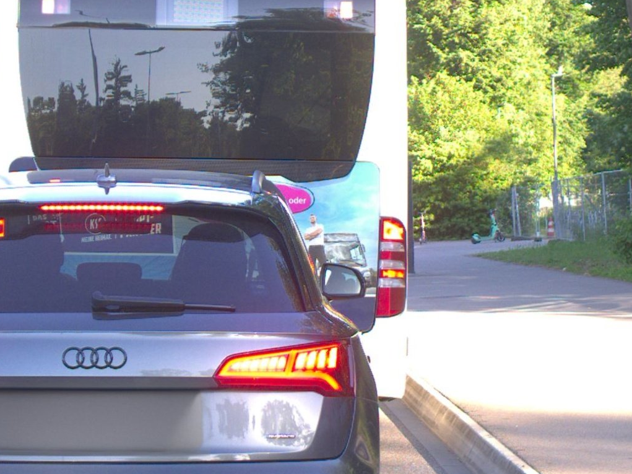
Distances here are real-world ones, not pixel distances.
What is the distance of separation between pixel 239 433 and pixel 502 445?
5.87 m

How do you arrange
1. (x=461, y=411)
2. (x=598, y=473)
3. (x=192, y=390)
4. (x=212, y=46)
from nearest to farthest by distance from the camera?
(x=192, y=390) < (x=598, y=473) < (x=212, y=46) < (x=461, y=411)

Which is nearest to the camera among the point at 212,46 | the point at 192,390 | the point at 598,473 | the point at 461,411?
the point at 192,390

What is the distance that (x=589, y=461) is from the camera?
11.2 metres

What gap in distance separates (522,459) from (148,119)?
9.59 feet

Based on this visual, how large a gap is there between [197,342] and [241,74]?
5.78 meters

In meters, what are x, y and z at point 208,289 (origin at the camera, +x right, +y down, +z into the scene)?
(-0.34, 0.16, 6.65)

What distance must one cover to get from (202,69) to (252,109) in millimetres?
371

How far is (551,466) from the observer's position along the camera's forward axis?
11136 mm

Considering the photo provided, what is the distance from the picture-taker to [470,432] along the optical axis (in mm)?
13544

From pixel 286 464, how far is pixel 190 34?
6.04 m

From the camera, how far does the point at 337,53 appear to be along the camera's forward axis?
12.3 meters

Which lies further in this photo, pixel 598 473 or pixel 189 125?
pixel 189 125

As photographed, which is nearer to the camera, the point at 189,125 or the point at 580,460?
the point at 580,460

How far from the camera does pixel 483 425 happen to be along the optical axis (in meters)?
13.3

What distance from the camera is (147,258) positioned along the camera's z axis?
261 inches

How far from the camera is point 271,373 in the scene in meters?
6.63

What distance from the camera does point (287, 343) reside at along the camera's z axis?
6.64 meters

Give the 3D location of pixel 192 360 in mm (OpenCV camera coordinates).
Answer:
(-385, 381, 6582)

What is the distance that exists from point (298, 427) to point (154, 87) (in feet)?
19.7

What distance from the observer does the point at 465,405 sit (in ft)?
48.1

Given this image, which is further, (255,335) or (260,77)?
(260,77)

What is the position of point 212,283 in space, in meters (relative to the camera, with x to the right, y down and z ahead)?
(-0.33, 0.14, 6.69)
